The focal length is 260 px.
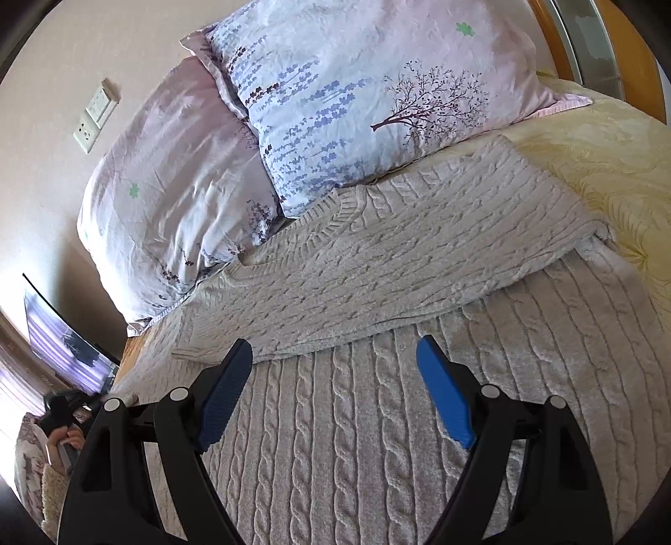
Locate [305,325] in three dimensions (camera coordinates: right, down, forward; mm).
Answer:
(-22, 40, 194)

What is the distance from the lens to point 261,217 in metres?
0.345

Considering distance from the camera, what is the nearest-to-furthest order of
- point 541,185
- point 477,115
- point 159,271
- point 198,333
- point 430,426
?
1. point 430,426
2. point 541,185
3. point 477,115
4. point 198,333
5. point 159,271

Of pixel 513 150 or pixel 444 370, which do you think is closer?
pixel 444 370

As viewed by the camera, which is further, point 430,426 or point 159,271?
point 159,271

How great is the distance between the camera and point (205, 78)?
27.3 centimetres

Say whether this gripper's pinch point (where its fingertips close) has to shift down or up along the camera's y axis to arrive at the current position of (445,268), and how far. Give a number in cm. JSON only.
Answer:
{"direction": "up", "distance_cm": 3.9}

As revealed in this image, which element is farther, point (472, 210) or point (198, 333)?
point (198, 333)

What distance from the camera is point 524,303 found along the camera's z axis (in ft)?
0.352

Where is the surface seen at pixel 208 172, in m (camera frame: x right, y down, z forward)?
(-0.183, -0.145, 0.324)

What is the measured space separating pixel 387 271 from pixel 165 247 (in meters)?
0.369

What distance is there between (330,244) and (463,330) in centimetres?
15.6

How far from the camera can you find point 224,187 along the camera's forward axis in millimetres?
328

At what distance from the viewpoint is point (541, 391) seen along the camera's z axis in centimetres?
7.6

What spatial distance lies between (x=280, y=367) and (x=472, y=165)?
23.2 cm

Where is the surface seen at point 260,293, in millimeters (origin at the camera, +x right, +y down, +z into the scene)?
(-79, 22, 265)

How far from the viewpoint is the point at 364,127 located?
0.798ft

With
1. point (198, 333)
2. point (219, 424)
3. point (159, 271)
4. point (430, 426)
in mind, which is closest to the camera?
point (219, 424)

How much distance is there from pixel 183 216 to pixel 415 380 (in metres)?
0.383

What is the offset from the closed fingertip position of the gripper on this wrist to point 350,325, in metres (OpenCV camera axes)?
(0.009, -0.001, 0.039)

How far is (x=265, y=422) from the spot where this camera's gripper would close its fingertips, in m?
0.082

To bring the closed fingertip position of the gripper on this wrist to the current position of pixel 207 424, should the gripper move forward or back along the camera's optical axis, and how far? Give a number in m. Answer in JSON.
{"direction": "back", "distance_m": 0.067}

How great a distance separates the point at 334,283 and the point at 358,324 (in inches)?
2.02

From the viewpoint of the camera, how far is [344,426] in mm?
121

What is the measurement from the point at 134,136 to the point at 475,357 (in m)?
0.500

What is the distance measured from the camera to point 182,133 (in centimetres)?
28.9

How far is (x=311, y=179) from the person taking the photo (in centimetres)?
28.4
